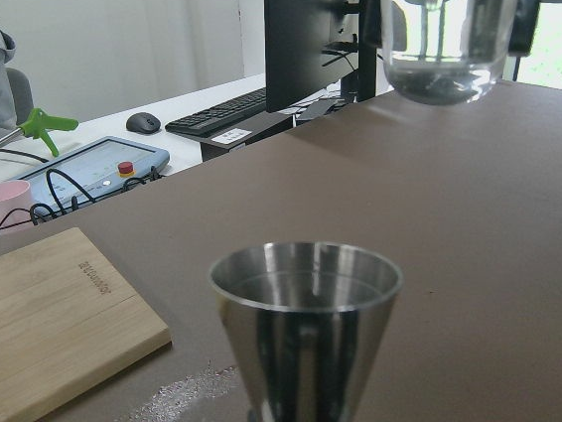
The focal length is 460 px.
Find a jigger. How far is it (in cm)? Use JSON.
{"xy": [304, 351], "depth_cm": 14.1}
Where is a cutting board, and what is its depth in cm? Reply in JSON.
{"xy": [46, 318], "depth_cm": 43.9}
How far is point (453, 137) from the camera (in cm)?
81.5
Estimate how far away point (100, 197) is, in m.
0.846
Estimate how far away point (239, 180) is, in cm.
71.5
